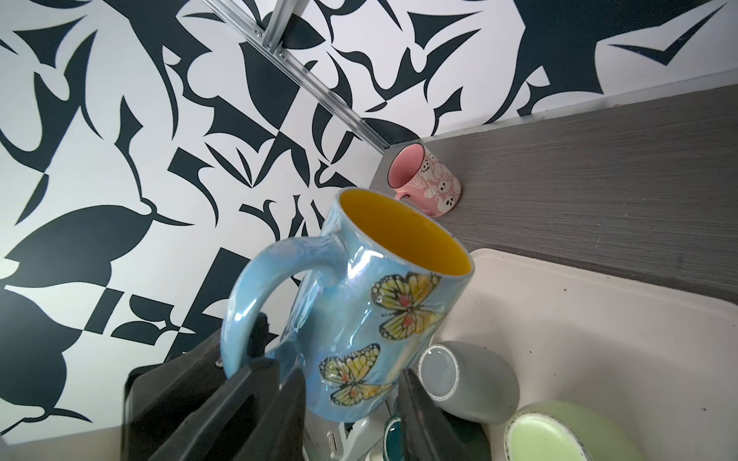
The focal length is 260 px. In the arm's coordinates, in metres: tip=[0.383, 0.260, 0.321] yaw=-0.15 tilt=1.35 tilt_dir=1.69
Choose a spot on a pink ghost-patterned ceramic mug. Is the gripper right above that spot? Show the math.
Pink ghost-patterned ceramic mug: pixel (419, 178)
Going straight down, the gripper lands at: (563, 439)
Error right in the image ~ -0.047 m
Error up in the image ~ 0.332 m
Image right, in the arm's axes = (cos(yaw), sin(yaw)) = (cos(-0.15), sin(-0.15)) = (0.989, -0.149)
Image up, in the arm's axes = (-sin(yaw), cos(yaw)) = (0.149, 0.989)
Move = error right * image right + error up * image up = -0.047 * (0.989, -0.149) + 0.332 * (0.149, 0.989) = (0.003, 0.335) m
Target = tip + move = (0.383, 0.260) + (0.003, 0.335) = (0.386, 0.595) m
Distance to move = sqrt(0.003**2 + 0.335**2) = 0.335 m
Lined up (within 0.02 m)? 0.335 >= 0.02, so no
